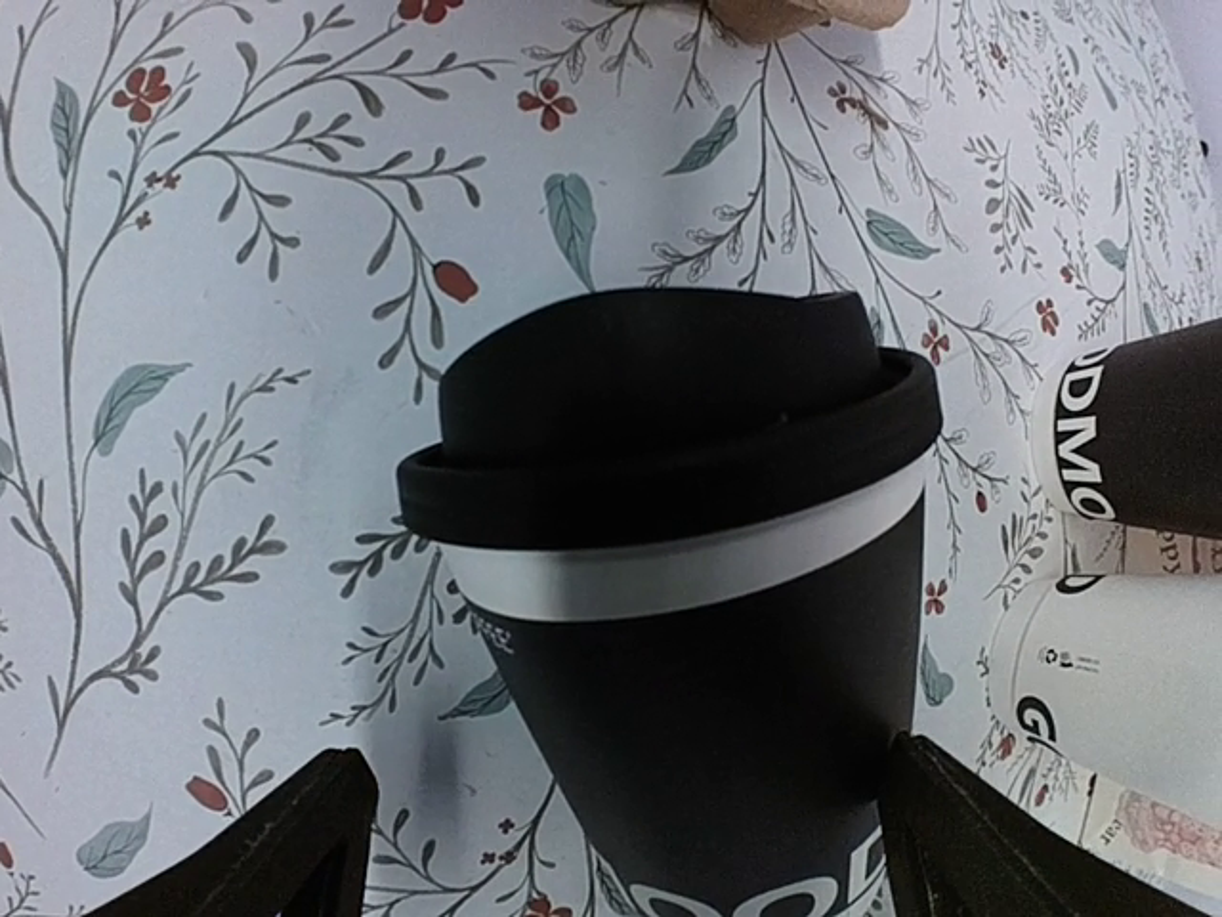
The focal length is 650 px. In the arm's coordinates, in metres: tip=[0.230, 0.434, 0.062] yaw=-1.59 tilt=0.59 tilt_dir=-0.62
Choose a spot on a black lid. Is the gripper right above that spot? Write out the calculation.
Black lid: pixel (625, 415)
Where the gripper would land: (621, 787)
Offset right in the picture ≈ -0.005 m
Offset up in the picture ≈ 0.057 m
Picture right, in the arm's axes = (cos(yaw), sin(yaw)) = (cos(-1.59), sin(-1.59)) = (-0.019, -1.000)
Picture up, in the arm's axes = (-sin(yaw), cos(yaw)) = (1.000, -0.019)
Move = offset right × picture right + offset up × picture up = -0.005 × (-0.019, -1.000) + 0.057 × (1.000, -0.019) = (0.057, 0.004) m
Target = tip + move = (0.230, 0.434) + (0.057, 0.004) = (0.287, 0.438) m
Length of the move = √(0.057² + 0.004²) = 0.057 m
Lined up (within 0.02 m)? 0.057 ≥ 0.02, so no
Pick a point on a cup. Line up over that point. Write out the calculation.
Cup: pixel (1127, 440)
Where the gripper would land: (621, 787)
Offset right in the picture ≈ 0.185 m
Offset up in the picture ≈ 0.056 m
Picture right, in the arm's axes = (cos(yaw), sin(yaw)) = (cos(-1.59), sin(-1.59)) = (-0.019, -1.000)
Picture up, in the arm's axes = (-sin(yaw), cos(yaw)) = (1.000, -0.019)
Move = offset right × picture right + offset up × picture up = 0.185 × (-0.019, -1.000) + 0.056 × (1.000, -0.019) = (0.052, -0.186) m
Target = tip + move = (0.230, 0.434) + (0.052, -0.186) = (0.282, 0.248) m
Length of the move = √(0.052² + (-0.186)²) = 0.193 m
Lined up before moving (within 0.02 m)? 0.193 ≥ 0.02, so no
